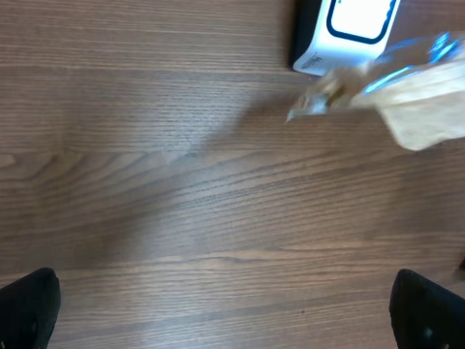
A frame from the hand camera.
What distance lies between the white rounded plastic barcode scanner and the tips of the gripper in centimeters? 32.3 cm
